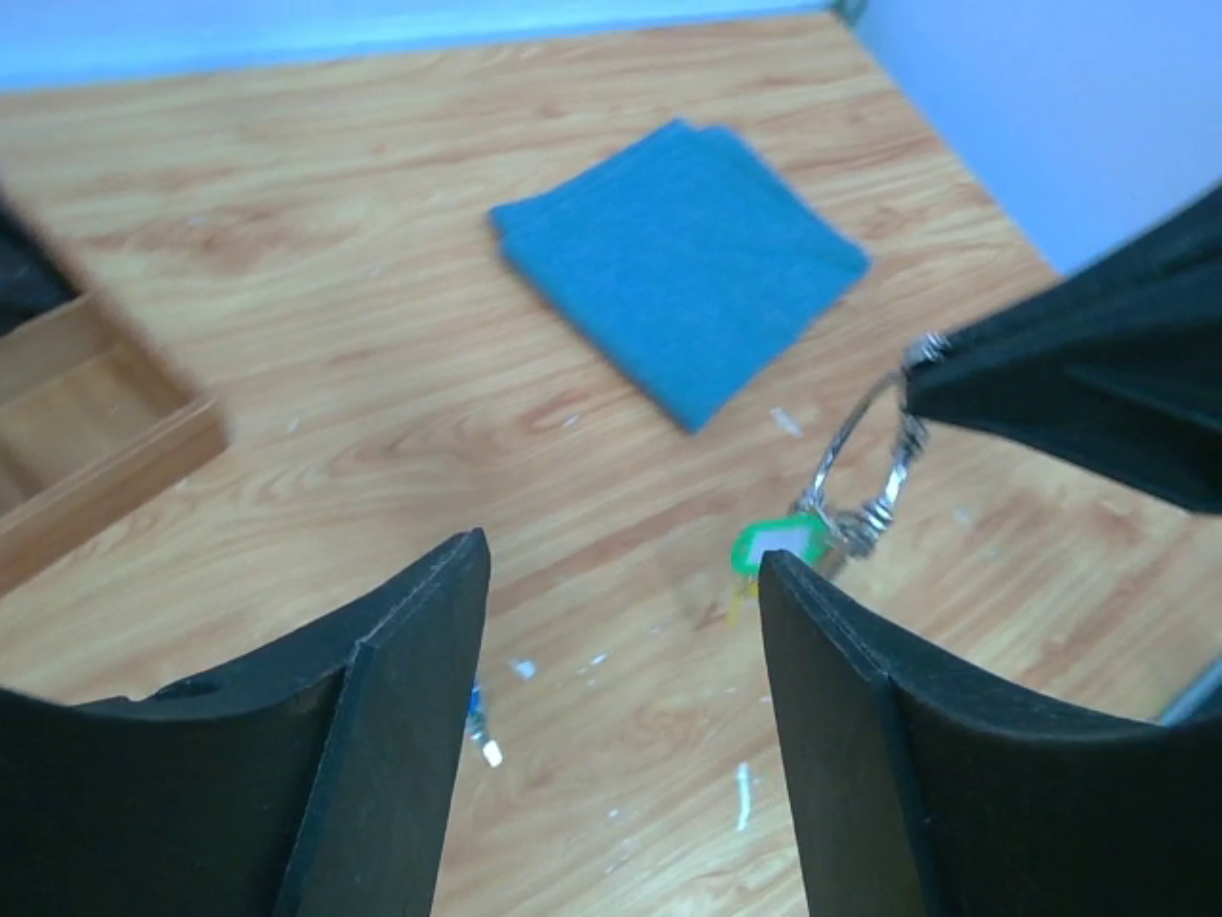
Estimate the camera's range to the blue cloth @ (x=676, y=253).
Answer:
55.4 centimetres
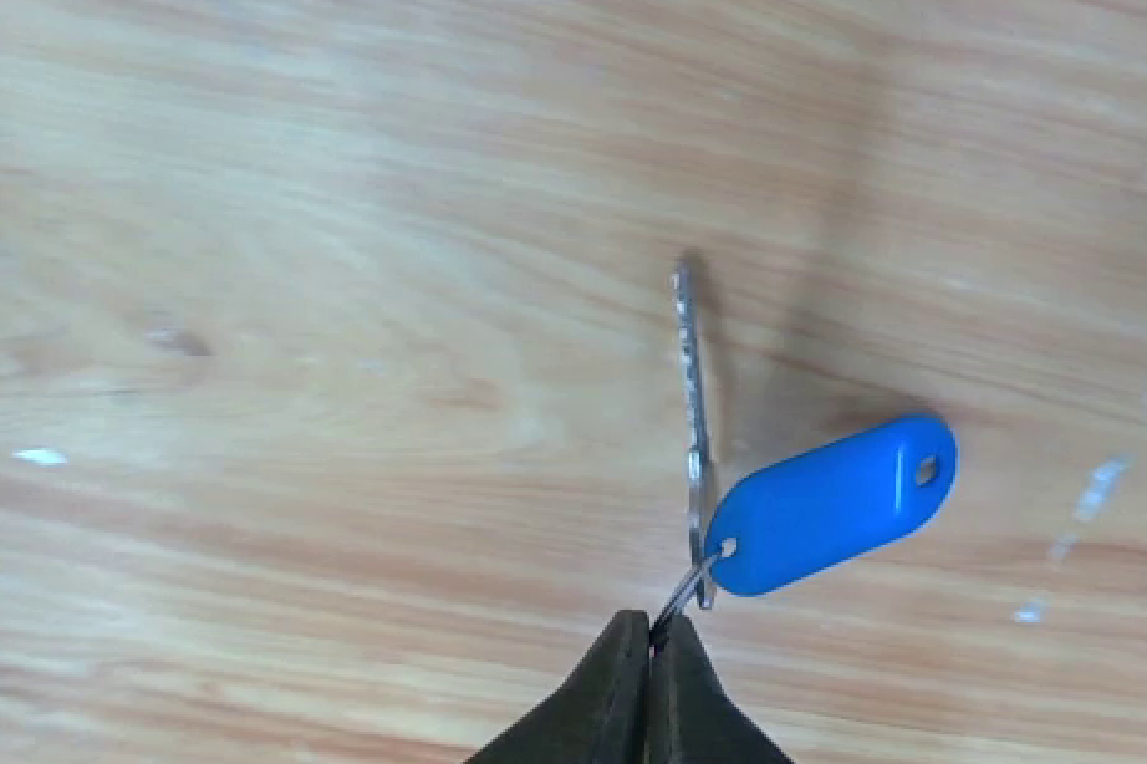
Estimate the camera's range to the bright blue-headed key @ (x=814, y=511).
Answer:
15.2 centimetres
